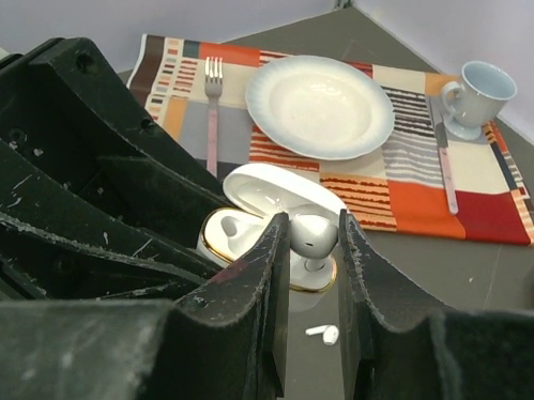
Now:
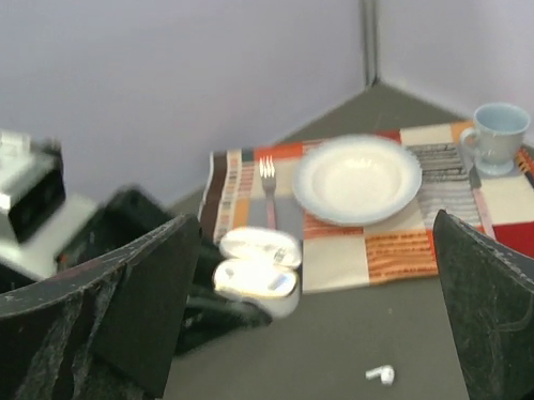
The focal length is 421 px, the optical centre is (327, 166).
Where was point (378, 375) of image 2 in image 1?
[320, 335]
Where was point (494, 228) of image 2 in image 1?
[457, 193]
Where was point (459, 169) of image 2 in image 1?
[427, 124]
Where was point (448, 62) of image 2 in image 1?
[438, 5]
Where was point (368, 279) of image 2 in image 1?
hidden
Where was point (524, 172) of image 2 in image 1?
[490, 142]
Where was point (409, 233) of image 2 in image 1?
[369, 181]
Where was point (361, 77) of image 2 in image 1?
out of view
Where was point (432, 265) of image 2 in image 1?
[392, 222]
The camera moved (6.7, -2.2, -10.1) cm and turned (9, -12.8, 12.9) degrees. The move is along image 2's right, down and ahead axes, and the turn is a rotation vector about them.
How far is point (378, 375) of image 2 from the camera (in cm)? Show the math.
Match in image 1: (320, 335)
Lens distortion: small
With the camera's turn undone = (320, 335) rotated by (-9, 12.8, -12.9) degrees = (469, 410)
Shift in x = 469 - 378 = 91 px
Pixels from centre = 469 - 327 = 142 px
Depth = (focal length * move right - pixels from centre * move ahead) / shift = (421 * 6.7 - 142 * (-10.1)) / 91 = (2820.7 - (-1434.2)) / 91 = 4254.9 / 91 = 46.8 cm
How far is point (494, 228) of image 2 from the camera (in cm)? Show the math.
Match in image 1: (457, 193)
Lens distortion: small
With the camera's turn undone = (457, 193) rotated by (-9, 12.8, -12.9) degrees = (584, 221)
Shift in x = 584 - 494 = 90 px
Pixels from centre = 584 - 327 = 257 px
Depth = (focal length * move right - pixels from centre * move ahead) / shift = (421 * 6.7 - 257 * (-10.1)) / 90 = (2820.7 - (-2595.7)) / 90 = 5416.4 / 90 = 60.2 cm
